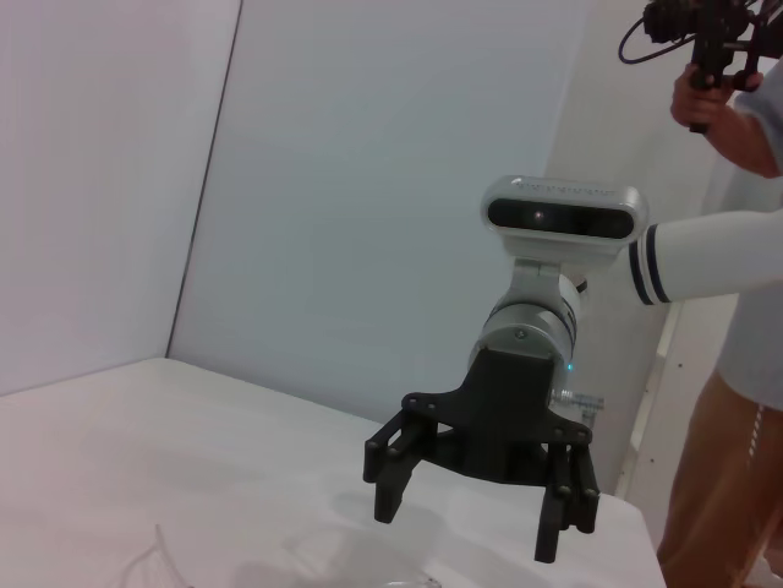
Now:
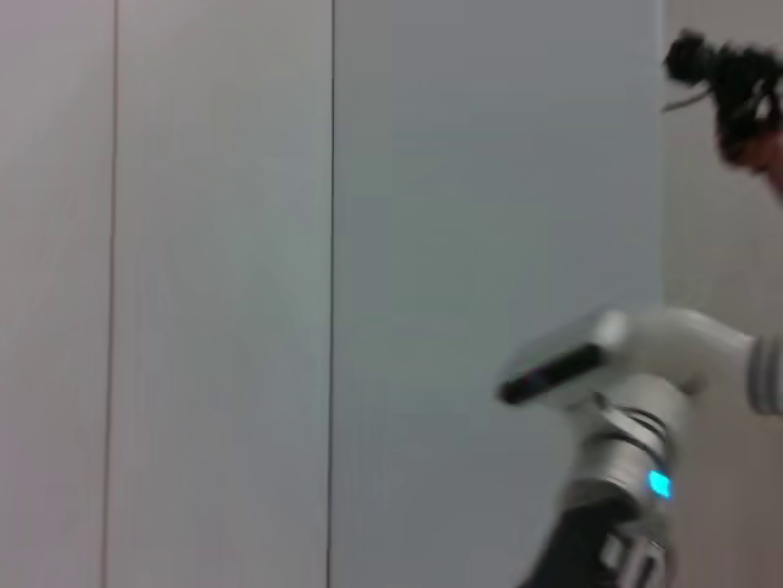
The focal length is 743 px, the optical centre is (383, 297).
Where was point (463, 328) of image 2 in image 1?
[354, 105]
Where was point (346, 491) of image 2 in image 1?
[202, 242]
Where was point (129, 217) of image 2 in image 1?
out of view
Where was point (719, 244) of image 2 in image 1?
[613, 131]
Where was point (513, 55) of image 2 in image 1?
out of view
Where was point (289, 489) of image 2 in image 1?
[143, 213]
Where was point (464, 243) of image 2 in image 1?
[377, 16]
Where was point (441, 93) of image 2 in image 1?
out of view
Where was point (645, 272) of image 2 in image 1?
[541, 88]
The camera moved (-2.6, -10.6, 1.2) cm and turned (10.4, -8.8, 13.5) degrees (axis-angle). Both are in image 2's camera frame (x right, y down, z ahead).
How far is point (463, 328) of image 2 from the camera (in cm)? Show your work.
Match in image 1: (354, 105)
Lens distortion: small
Without the rotation = (354, 105) rotated by (-10.4, 8.8, -13.5) degrees = (440, 241)
Disparity in y = 241 - 328 = -87 px
Pixels from centre = 241 - 297 = -56 px
Depth = (focal length * move down - pixels from centre * move ahead) / disparity = (743 * (-10.6) - (-56) * 1.2) / (-87) = (-7875.8 - (-67.2)) / (-87) = -7808.6 / (-87) = 89.8 cm
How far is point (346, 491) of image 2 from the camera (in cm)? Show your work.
Match in image 1: (202, 242)
Lens distortion: small
Without the rotation = (202, 242) rotated by (-10.4, 8.8, -13.5) degrees = (326, 406)
Disparity in y = 406 - 491 = -85 px
Pixels from centre = 406 - 297 = 109 px
Depth = (focal length * move down - pixels from centre * move ahead) / disparity = (743 * (-10.6) - 109 * 1.2) / (-85) = (-7875.8 - 130.8) / (-85) = -8006.6 / (-85) = 94.2 cm
